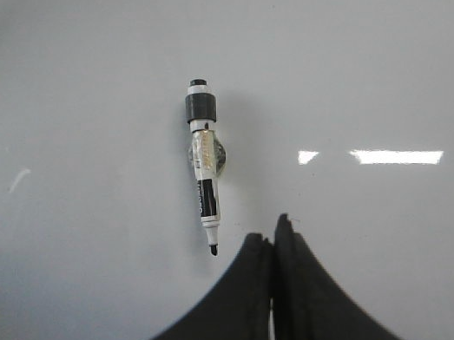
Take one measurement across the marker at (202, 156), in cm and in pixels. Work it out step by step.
Physical size ≈ 12.1 cm
Opposite edges: (199, 79), (205, 231)
Size in the image = sqrt((205 - 199)^2 + (231 - 79)^2) = 152 px
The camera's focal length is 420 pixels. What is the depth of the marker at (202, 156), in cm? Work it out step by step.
Distance = focal length * physical size / size in the image = 420 * 12.1 / 152 = 33.4 cm
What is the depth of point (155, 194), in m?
0.359
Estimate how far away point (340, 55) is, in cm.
36.8
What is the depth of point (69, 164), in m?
0.361
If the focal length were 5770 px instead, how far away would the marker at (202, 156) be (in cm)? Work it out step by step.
Distance = focal length * physical size / size in the image = 5770 * 12.1 / 152 = 459.3 cm
